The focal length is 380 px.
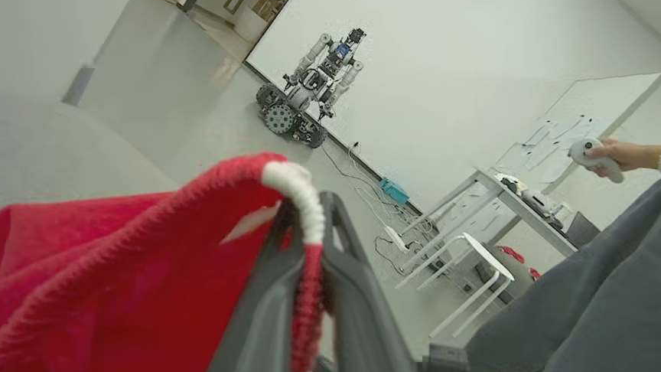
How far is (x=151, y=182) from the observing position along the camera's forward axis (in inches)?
20.01

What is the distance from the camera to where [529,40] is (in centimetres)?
340.3

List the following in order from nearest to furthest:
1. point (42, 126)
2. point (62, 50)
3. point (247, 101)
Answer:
point (42, 126) → point (62, 50) → point (247, 101)

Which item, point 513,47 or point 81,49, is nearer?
point 81,49

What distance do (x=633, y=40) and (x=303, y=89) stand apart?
2933mm

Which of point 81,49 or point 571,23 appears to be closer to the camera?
point 81,49

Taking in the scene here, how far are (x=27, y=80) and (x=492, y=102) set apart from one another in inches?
138.58

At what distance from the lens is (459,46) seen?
342.8 cm

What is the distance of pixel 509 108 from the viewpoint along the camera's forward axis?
11.588 ft

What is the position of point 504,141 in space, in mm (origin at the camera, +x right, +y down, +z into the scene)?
(1607, -409, 3600)

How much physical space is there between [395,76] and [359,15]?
25.60 inches

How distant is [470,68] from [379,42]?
0.857 m

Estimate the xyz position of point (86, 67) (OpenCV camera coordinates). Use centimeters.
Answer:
(-66.5, -32.4, 95.8)

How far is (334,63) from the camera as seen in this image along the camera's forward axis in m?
2.906

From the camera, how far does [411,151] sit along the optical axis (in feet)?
11.949

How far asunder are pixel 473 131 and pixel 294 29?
1.934 metres

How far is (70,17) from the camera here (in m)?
0.799

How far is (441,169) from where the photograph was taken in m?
3.682

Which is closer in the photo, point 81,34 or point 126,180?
point 126,180

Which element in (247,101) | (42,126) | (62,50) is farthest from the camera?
(247,101)

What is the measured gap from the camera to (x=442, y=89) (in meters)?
3.532

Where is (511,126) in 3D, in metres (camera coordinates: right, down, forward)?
(1.653, -0.545, 3.561)

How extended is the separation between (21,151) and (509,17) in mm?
3827
